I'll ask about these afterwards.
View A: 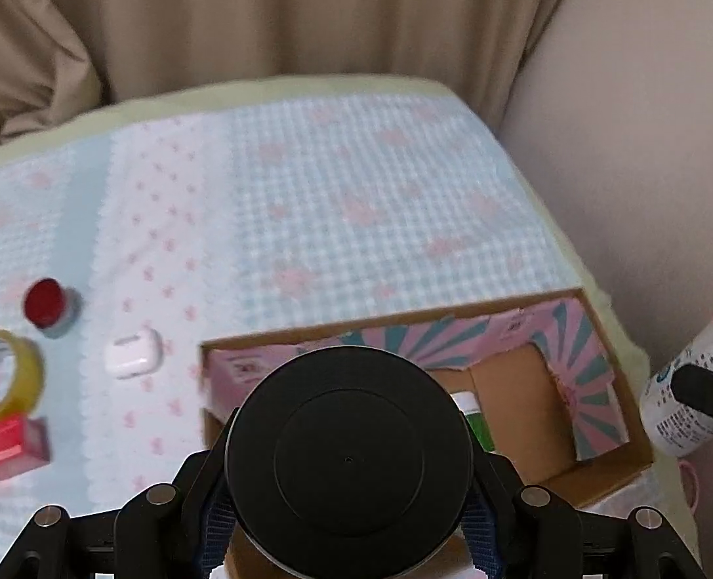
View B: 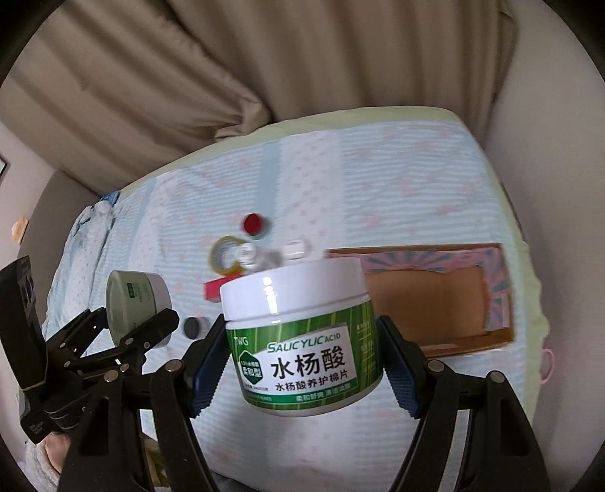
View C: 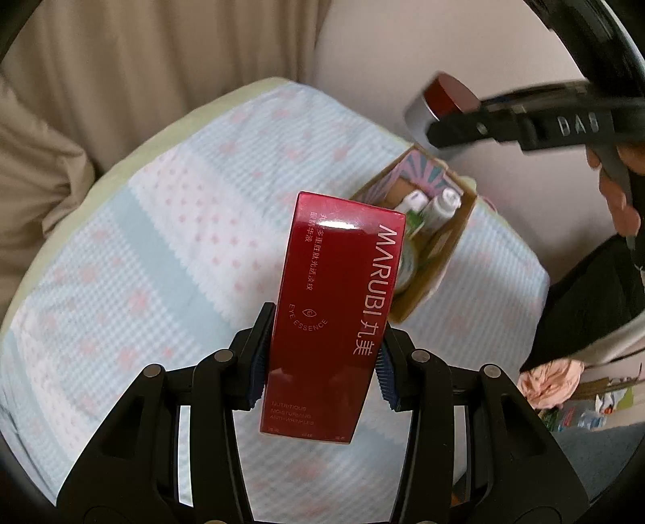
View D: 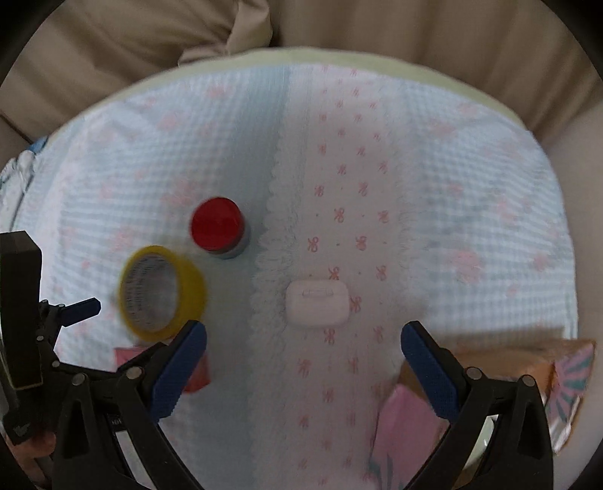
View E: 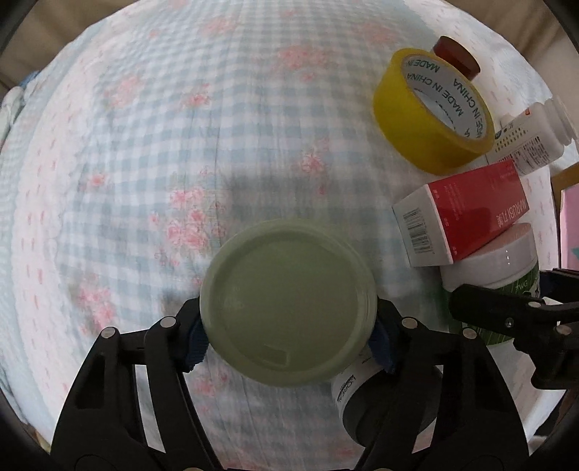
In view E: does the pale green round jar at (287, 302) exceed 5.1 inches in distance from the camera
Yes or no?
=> no
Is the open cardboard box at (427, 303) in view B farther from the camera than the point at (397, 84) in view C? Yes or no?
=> no
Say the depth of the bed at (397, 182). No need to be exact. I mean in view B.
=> 19 inches
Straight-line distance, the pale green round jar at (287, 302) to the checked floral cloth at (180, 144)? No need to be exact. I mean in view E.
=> 4 inches
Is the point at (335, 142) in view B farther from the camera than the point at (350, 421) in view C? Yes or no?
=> yes
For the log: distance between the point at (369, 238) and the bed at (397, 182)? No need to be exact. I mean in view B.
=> 6 inches
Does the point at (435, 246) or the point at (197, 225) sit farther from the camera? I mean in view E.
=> the point at (197, 225)
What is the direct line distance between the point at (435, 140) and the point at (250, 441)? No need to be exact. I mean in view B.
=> 34 inches
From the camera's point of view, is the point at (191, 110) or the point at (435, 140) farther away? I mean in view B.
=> the point at (191, 110)
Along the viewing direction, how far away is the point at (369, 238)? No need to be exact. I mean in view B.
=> 18 inches
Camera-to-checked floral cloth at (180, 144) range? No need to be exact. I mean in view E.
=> 5 inches
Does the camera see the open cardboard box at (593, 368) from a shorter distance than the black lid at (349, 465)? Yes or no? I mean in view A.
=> no
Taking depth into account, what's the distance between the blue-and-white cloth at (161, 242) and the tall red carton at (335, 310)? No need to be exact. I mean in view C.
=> 16 inches
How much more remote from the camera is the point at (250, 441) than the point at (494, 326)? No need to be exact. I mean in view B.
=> 3 inches
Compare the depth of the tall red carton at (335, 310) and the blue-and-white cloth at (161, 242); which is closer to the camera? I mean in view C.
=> the tall red carton
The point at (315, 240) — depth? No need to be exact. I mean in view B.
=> 20 inches
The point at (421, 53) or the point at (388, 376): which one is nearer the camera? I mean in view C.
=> the point at (388, 376)
